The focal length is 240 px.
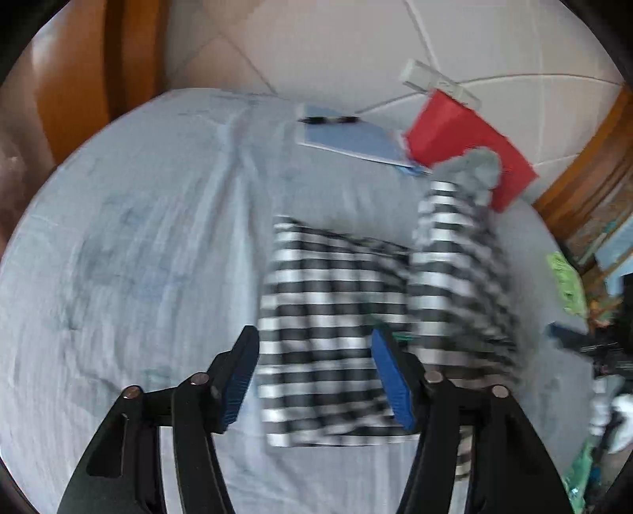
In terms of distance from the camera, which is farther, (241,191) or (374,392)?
(241,191)

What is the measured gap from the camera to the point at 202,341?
6.94 inches

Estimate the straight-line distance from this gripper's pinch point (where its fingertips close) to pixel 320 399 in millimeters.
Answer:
70

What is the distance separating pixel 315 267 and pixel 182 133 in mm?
287

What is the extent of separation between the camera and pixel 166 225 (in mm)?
215

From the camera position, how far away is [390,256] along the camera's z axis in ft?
0.78

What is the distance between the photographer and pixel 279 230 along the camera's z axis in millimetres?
238

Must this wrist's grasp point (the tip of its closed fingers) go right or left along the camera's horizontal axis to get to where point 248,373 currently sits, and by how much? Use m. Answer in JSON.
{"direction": "left", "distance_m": 0.027}

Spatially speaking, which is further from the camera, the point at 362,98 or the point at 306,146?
the point at 362,98

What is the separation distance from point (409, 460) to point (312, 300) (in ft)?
0.56

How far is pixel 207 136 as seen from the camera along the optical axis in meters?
0.30

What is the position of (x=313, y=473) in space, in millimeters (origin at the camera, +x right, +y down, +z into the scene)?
(2, 163, 141)

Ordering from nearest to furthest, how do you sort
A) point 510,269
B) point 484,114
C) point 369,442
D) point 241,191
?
point 369,442 < point 241,191 < point 510,269 < point 484,114

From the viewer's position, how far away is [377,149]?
38.0cm

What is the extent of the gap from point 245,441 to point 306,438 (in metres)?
0.05

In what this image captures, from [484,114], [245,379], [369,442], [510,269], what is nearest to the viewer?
[245,379]

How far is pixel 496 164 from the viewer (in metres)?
0.31

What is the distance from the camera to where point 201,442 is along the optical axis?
4.7 centimetres

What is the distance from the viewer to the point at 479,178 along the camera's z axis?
13.05 inches

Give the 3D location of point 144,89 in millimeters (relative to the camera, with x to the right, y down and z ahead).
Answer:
(-391, -413, 357)

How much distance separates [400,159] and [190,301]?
389mm

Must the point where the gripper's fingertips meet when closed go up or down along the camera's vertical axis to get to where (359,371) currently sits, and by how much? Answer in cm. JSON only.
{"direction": "down", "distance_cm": 4.8}

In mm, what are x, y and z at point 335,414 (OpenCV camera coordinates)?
(17, 109, 156)

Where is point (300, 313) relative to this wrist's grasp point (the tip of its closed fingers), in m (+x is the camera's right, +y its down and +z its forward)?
(-0.009, 0.003, 0.061)

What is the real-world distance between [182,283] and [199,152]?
0.19m

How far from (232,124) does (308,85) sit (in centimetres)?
33.7

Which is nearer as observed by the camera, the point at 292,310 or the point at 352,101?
the point at 292,310
